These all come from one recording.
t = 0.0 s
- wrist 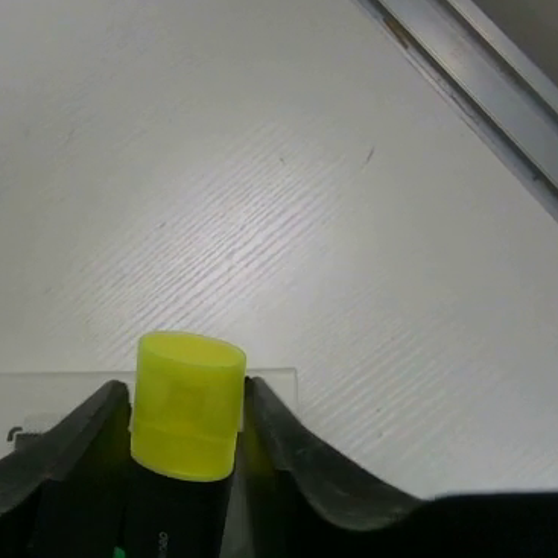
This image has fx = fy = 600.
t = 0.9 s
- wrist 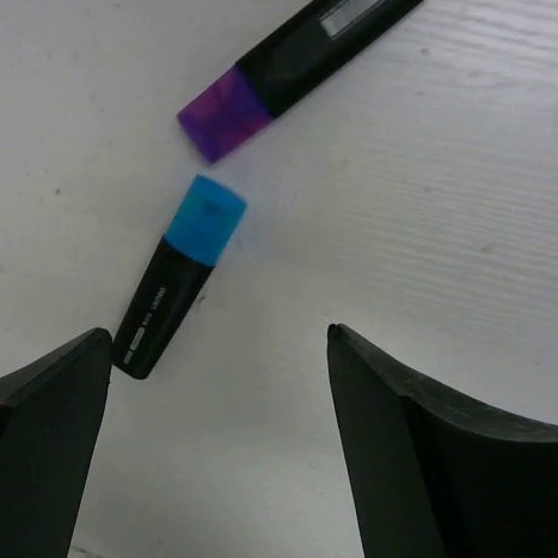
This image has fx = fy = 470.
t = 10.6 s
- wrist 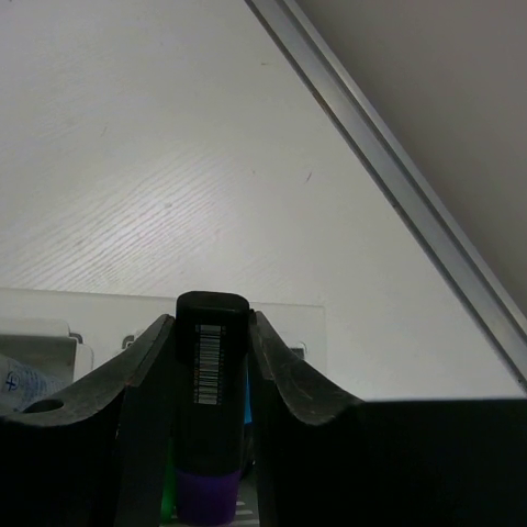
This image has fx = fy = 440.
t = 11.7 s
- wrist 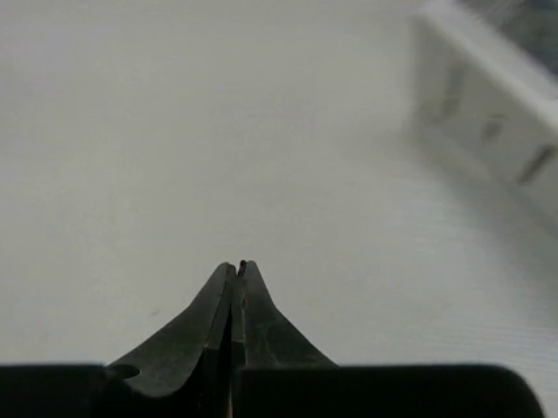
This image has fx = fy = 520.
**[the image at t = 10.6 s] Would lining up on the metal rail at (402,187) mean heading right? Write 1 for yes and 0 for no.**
1

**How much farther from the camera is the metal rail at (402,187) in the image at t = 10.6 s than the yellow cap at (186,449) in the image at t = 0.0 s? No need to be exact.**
24 cm

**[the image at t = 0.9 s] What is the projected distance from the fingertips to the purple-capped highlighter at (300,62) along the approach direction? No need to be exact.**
9 cm

